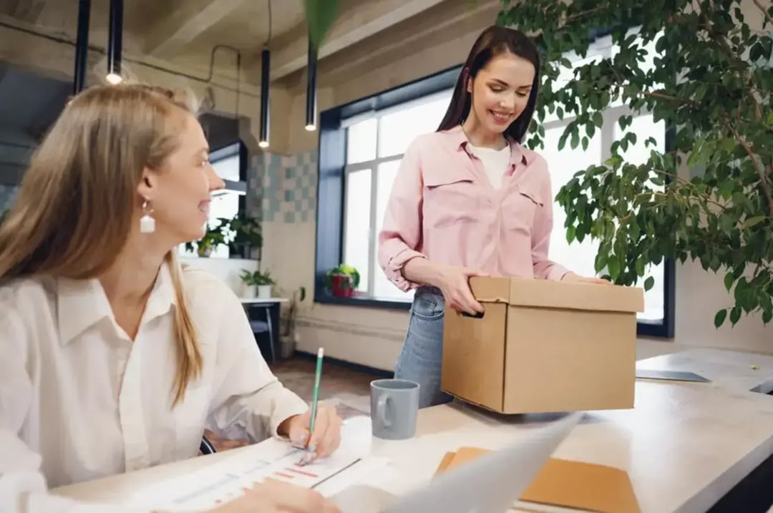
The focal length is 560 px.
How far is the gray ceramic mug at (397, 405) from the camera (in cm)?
87.8
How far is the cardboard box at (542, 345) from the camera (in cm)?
98.5
